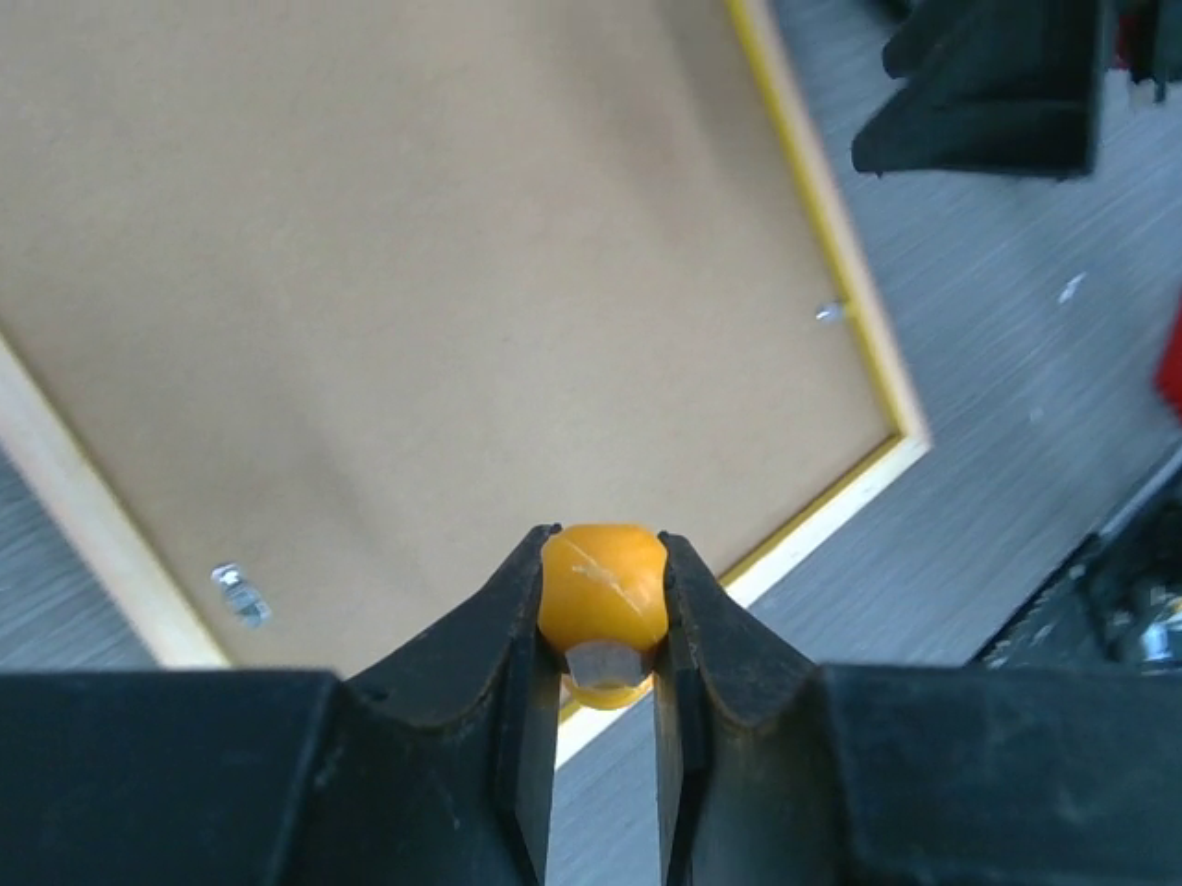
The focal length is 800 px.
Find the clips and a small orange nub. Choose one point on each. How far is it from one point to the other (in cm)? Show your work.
Clips: pixel (241, 595), depth: about 26.0 cm
Small orange nub: pixel (601, 580), depth: about 11.6 cm
Difference in the image plane: about 12.4 cm
Depth difference = 26.0 - 11.6 = 14.4 cm
Distance = sqrt(difference in the image plane^2 + depth difference^2) = sqrt(12.4^2 + 14.4^2) = 19.0 cm
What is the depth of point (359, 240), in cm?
27.6
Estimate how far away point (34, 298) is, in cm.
23.0
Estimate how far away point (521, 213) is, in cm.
30.6
